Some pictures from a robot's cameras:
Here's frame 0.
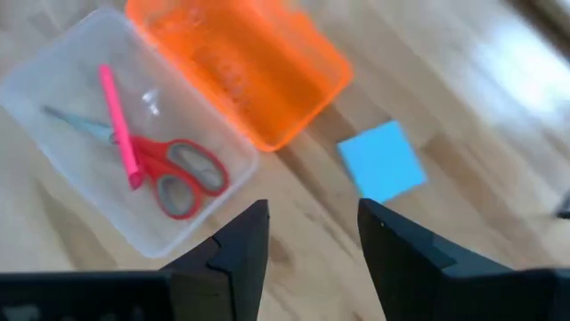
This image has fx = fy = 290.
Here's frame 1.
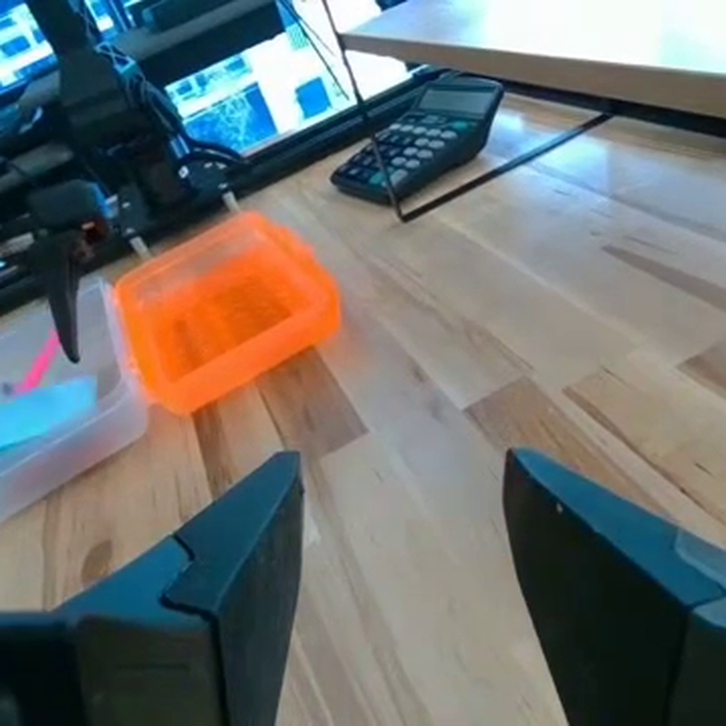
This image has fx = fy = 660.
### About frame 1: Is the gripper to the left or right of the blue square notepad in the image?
Right.

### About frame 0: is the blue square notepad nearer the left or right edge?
Right.

